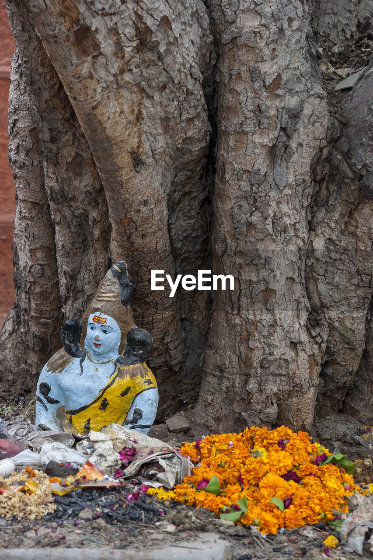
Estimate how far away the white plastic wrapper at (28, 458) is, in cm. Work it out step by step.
Edges: (10, 458), (40, 457)
Physical size ≈ 16.2 cm
Size in pixels = √((40 − 10)² + (458 − 457)²) = 30 px
Focal length ≈ 560 px
Depth = focal length × physical size ÷ size in pixels = 560 × 16.2 ÷ 30 = 302.4 cm
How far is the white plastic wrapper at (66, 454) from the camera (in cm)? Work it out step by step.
Edges: (39, 453), (88, 457)
Physical size ≈ 26.6 cm
Size in pixels = √((88 − 39)² + (457 − 453)²) = 49 px
Depth = focal length × physical size ÷ size in pixels = 560 × 26.6 ÷ 49 = 304.0 cm
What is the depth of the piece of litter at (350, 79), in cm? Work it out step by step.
Edges: (334, 89), (365, 68)
Physical size ≈ 24.4 cm
Size in pixels = √((365 − 334)² + (89 − 68)²) = 37 px
Depth = focal length × physical size ÷ size in pixels = 560 × 24.4 ÷ 37 = 369.3 cm
